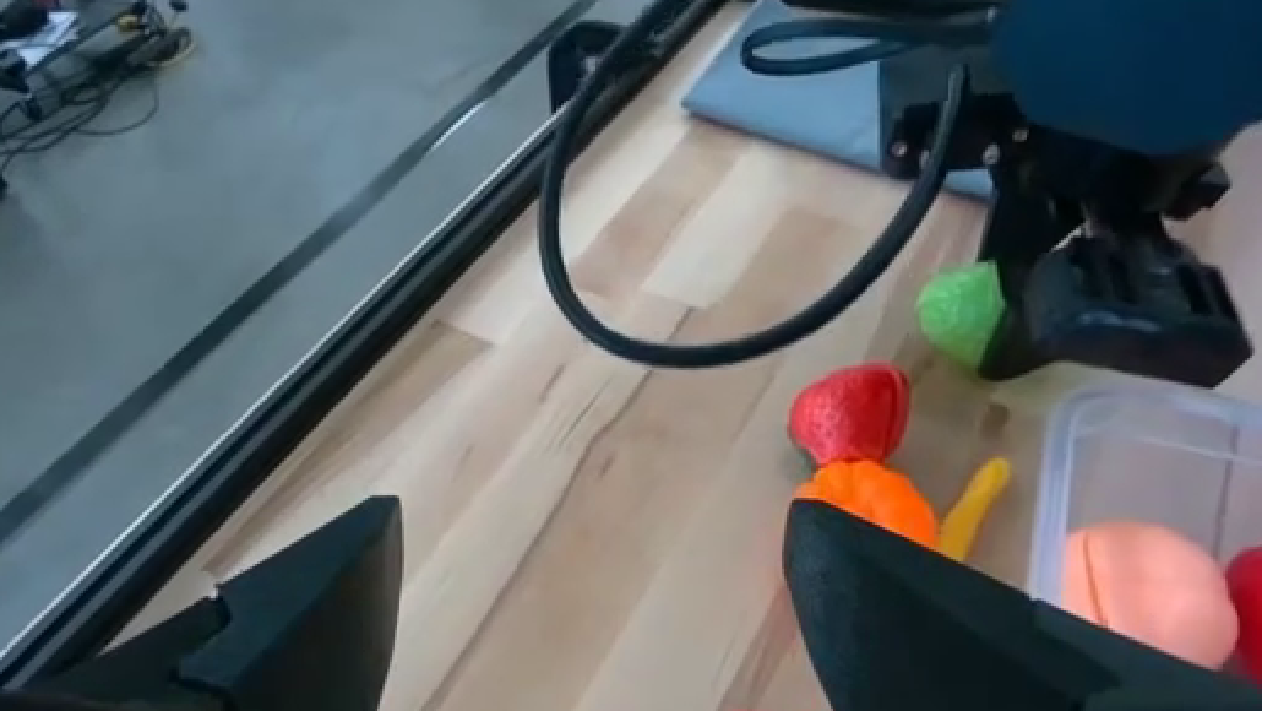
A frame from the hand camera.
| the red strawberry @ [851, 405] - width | 4 cm |
